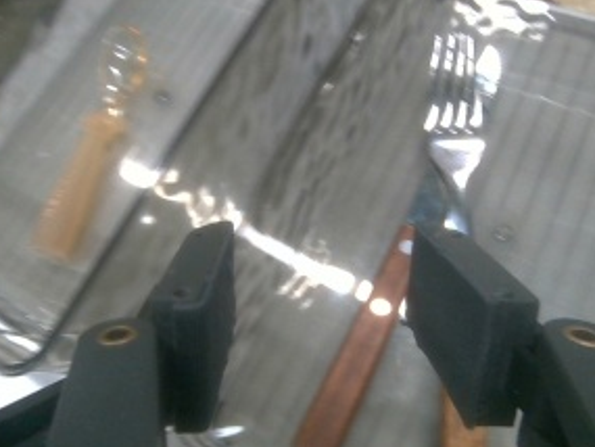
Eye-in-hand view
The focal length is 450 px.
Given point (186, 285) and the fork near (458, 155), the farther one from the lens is the fork near (458, 155).
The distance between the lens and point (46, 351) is 0.122 metres.
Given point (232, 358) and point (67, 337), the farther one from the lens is point (232, 358).
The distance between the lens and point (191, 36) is 0.258 metres.
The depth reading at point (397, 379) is 0.178 metres.
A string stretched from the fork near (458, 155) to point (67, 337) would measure 0.174 metres.
